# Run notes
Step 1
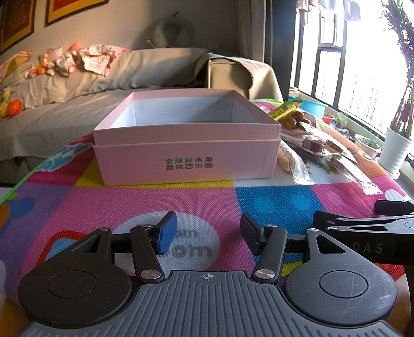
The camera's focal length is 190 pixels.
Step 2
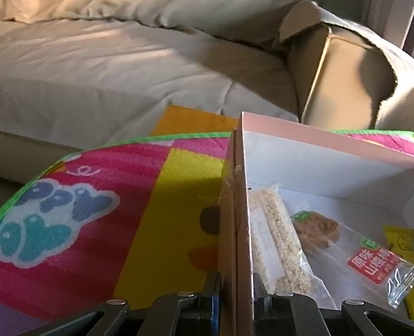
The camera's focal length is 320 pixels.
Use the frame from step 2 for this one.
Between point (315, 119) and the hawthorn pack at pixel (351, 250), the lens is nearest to the hawthorn pack at pixel (351, 250).
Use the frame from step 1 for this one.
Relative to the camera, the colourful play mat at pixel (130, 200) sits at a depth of 186 millimeters.
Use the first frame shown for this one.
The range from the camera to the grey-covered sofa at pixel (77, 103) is 862 millimeters.
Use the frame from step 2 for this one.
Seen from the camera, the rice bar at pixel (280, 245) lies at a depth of 196 millimeters.
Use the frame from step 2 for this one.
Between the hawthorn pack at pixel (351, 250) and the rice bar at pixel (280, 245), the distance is 54 millimeters.
